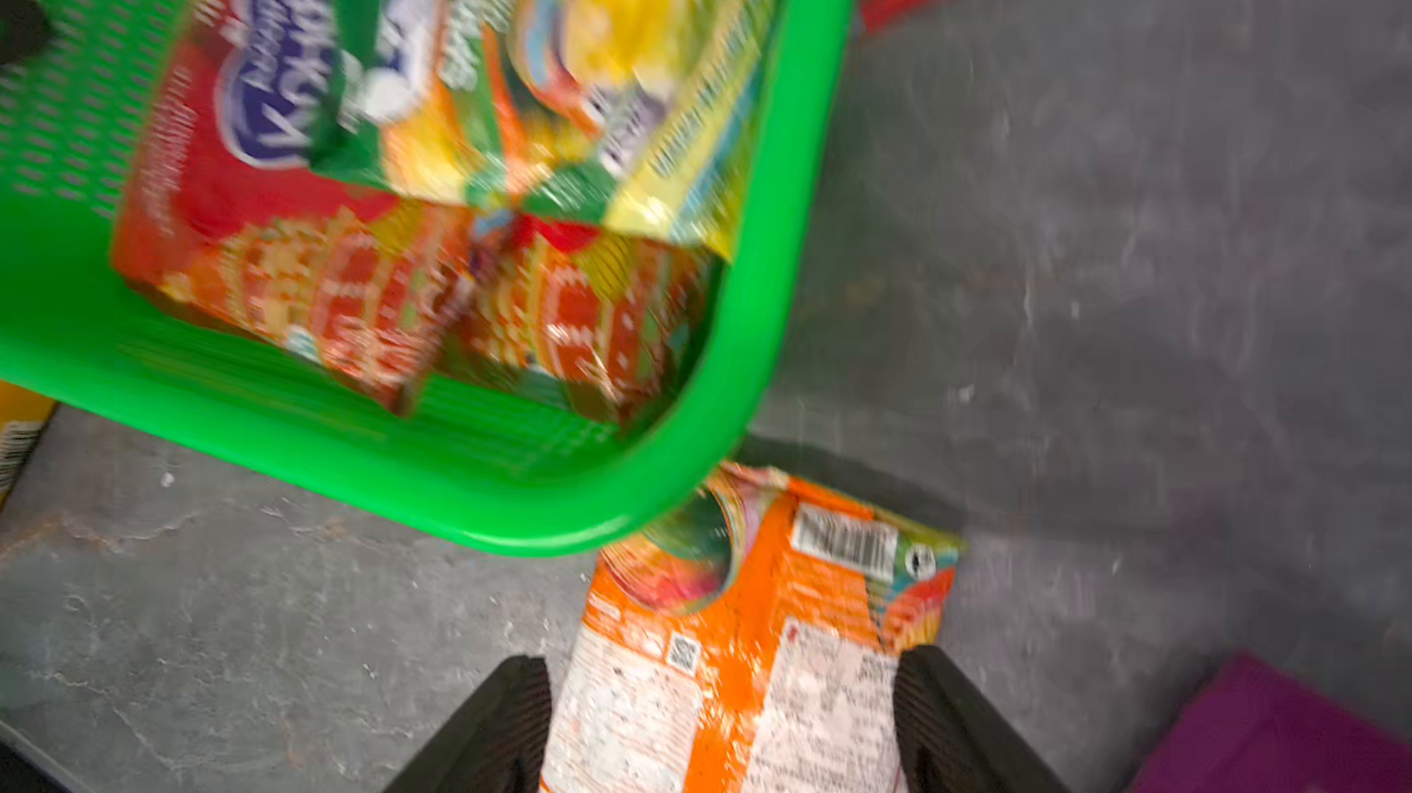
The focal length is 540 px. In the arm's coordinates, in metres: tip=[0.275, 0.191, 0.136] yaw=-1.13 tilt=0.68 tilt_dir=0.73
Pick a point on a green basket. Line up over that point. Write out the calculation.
Green basket: pixel (493, 472)
Going straight down, the gripper lands at: (788, 600)
Error right in the image ~ -0.077 m
Error up in the image ~ 0.040 m
Image right, in the arm's axes = (cos(yaw), sin(yaw)) = (cos(-1.13), sin(-1.13)) = (0.427, -0.904)
Image up, in the arm's axes = (-sin(yaw), cos(yaw)) = (0.904, 0.427)
Move = error right * image right + error up * image up = -0.077 * (0.427, -0.904) + 0.040 * (0.904, 0.427) = (0.003, 0.087) m
Target = tip + move = (0.275, 0.191) + (0.003, 0.087) = (0.278, 0.278) m
Length of the move = sqrt(0.003**2 + 0.087**2) = 0.087 m
Lined up to begin with (within 0.02 m)? 0.087 >= 0.02, so no
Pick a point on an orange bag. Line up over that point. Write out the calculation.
Orange bag: pixel (719, 753)
Going straight down, the gripper lands at: (788, 600)
Error right in the image ~ -0.025 m
Error up in the image ~ -0.049 m
Image right, in the arm's axes = (cos(yaw), sin(yaw)) = (cos(-1.13), sin(-1.13)) = (0.427, -0.904)
Image up, in the arm's axes = (-sin(yaw), cos(yaw)) = (0.904, 0.427)
Move = error right * image right + error up * image up = -0.025 * (0.427, -0.904) + (-0.049) * (0.904, 0.427) = (-0.055, 0.002) m
Target = tip + move = (0.275, 0.191) + (-0.055, 0.002) = (0.220, 0.193) m
Length of the move = sqrt((-0.055)**2 + 0.002**2) = 0.055 m
Lined up to begin with (within 0.02 m)? 0.055 >= 0.02, so no
